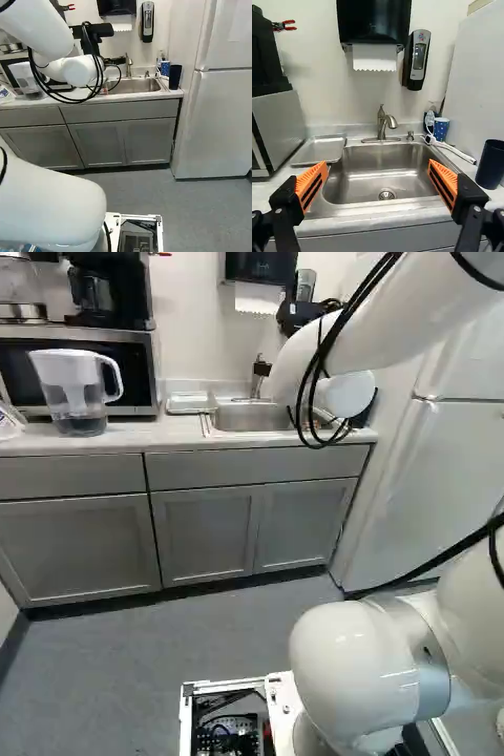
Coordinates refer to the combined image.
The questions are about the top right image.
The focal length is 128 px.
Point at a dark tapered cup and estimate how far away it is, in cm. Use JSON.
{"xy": [496, 163], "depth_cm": 41.6}
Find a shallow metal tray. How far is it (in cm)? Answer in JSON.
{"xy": [320, 149], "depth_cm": 72.5}
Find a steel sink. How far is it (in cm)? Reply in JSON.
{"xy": [382, 165], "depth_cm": 83.0}
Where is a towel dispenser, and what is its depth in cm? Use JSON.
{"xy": [374, 22], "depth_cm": 50.1}
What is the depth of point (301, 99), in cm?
78.3
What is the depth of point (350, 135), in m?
0.890
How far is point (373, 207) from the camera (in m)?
0.405
